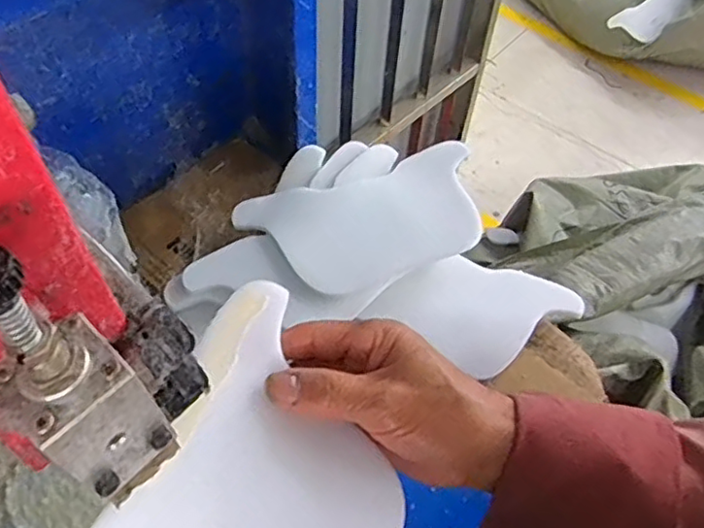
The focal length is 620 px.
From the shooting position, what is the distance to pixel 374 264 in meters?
0.59

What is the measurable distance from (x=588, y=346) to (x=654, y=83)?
1431mm

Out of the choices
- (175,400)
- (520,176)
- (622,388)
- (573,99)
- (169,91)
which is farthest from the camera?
(573,99)

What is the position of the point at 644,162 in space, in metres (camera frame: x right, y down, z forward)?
(0.810, -0.283, 1.667)

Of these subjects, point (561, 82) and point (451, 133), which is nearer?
point (451, 133)

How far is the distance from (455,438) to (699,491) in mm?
132

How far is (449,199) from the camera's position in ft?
2.06

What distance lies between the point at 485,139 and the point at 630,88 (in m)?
0.53

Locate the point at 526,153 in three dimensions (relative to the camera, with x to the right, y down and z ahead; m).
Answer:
(0.473, -0.300, 1.633)

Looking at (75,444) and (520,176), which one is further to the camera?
(520,176)

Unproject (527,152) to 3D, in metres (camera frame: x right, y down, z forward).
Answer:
(0.476, -0.303, 1.636)

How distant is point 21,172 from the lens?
6.82 inches

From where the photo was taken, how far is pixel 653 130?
172.8 centimetres

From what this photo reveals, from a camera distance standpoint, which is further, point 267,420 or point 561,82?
point 561,82

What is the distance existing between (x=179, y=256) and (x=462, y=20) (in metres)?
0.73

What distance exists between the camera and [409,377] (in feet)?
1.07

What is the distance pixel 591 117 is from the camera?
1.74 metres

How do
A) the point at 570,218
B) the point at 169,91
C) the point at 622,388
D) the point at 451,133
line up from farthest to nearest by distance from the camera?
the point at 451,133 > the point at 570,218 > the point at 622,388 > the point at 169,91

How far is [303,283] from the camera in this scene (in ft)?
1.84

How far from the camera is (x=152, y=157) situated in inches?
25.26

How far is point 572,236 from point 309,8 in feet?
1.96

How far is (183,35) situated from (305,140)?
0.15 meters

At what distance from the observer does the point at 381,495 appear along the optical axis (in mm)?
323
